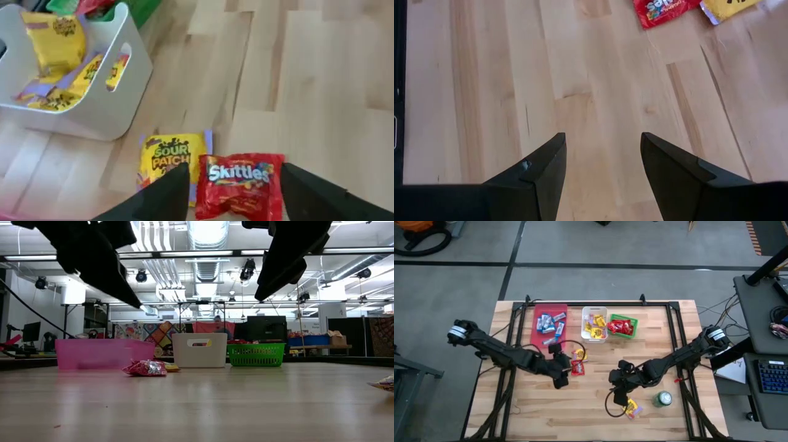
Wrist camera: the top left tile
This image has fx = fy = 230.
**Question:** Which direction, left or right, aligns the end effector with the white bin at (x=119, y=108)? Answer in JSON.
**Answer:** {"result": "left"}

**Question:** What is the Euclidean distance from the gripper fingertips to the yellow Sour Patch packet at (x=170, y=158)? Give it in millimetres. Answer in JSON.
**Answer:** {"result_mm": 132}

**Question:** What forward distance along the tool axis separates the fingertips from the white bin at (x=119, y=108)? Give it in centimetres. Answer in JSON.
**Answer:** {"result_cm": 14.4}

